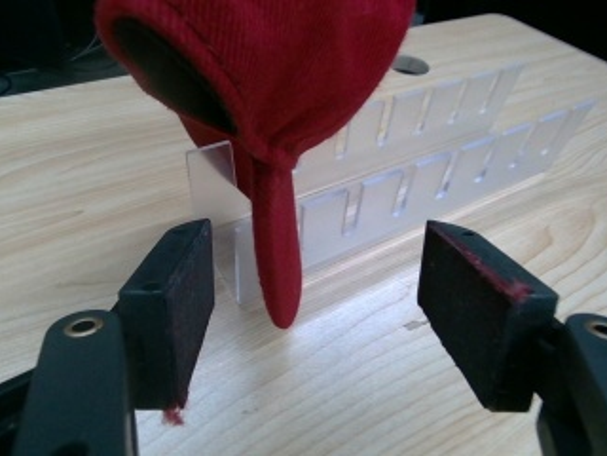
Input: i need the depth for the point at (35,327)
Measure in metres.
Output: 0.229 metres.
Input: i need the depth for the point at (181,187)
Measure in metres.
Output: 0.330 metres.
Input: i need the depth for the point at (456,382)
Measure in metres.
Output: 0.242 metres.
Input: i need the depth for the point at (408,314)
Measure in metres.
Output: 0.277 metres.
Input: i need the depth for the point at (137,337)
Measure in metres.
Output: 0.071 metres.
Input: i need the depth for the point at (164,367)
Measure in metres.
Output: 0.073 metres.
